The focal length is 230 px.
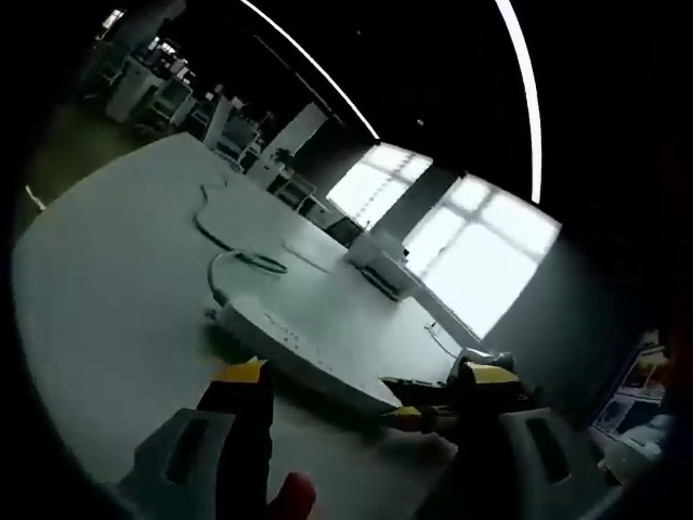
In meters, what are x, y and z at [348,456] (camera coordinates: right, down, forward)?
(-0.012, 0.194, 0.163)

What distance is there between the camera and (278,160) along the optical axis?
3336 mm

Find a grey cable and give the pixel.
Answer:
(240, 255)

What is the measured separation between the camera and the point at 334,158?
5118 mm

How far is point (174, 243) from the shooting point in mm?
223

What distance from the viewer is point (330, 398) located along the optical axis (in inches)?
8.24

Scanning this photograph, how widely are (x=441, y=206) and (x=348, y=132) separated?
3.598 meters

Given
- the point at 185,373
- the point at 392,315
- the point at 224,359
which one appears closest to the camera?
the point at 185,373

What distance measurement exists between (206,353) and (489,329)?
9.005 ft

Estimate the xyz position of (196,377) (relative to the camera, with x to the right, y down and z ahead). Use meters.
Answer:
(-0.130, 0.093, 0.127)

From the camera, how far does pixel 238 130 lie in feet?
7.335

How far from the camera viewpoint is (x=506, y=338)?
6.839ft

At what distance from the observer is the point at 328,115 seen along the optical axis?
202.59 inches

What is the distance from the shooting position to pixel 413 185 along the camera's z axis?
3.587 metres

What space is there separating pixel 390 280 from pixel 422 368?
71.6 centimetres

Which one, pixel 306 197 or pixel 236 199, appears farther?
pixel 306 197

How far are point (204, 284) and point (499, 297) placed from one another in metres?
2.796

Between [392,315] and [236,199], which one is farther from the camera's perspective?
[392,315]
